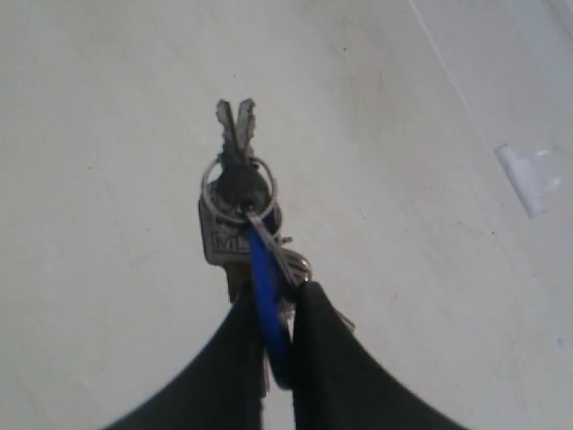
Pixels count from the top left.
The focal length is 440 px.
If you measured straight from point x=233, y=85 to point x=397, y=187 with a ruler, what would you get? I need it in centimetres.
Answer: ~11.0 centimetres
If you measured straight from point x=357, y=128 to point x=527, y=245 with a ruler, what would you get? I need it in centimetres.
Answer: ~12.2 centimetres
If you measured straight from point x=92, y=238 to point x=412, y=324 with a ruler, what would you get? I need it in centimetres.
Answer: ~17.5 centimetres
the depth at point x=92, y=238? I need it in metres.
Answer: ~0.222 metres
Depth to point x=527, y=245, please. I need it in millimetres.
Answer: ~262 millimetres
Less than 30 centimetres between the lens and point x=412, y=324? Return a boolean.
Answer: true
